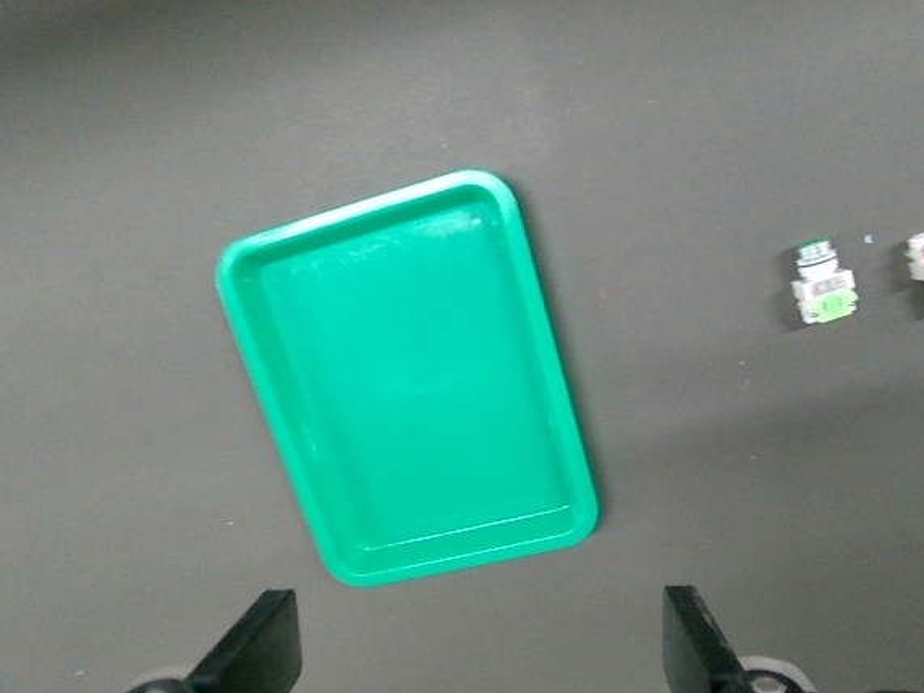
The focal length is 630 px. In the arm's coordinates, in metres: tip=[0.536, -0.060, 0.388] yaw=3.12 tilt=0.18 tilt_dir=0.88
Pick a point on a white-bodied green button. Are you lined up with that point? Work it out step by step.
White-bodied green button: pixel (822, 284)
Where the gripper would land: (558, 368)
Error right in the picture ≈ 0.204 m
Error up in the picture ≈ 0.067 m
Picture right, in the arm's axes = (cos(yaw), sin(yaw)) = (cos(3.12), sin(3.12)) = (-1.000, 0.022)
Picture up, in the arm's axes = (-sin(yaw), cos(yaw)) = (-0.022, -1.000)
Move = error right × picture right + error up × picture up = 0.204 × (-1.000, 0.022) + 0.067 × (-0.022, -1.000) = (-0.205, -0.063) m
New position = tip + move = (0.536, -0.060) + (-0.205, -0.063) = (0.331, -0.123) m
Length of the move = √((-0.205)² + (-0.063)²) = 0.214 m
Lined up (within 0.02 m)? 0.214 ≥ 0.02, so no
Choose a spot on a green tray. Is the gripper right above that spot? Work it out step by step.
Green tray: pixel (376, 206)
Where the gripper would land: (558, 368)
Error right in the picture ≈ -0.147 m
Error up in the picture ≈ 0.132 m
Picture right, in the arm's axes = (cos(yaw), sin(yaw)) = (cos(3.12), sin(3.12)) = (-1.000, 0.022)
Picture up, in the arm's axes = (-sin(yaw), cos(yaw)) = (-0.022, -1.000)
Move = error right × picture right + error up × picture up = -0.147 × (-1.000, 0.022) + 0.132 × (-0.022, -1.000) = (0.144, -0.135) m
New position = tip + move = (0.536, -0.060) + (0.144, -0.135) = (0.680, -0.195) m
Length of the move = √(0.144² + (-0.135)²) = 0.197 m
Lined up (within 0.02 m)? 0.197 ≥ 0.02, so no
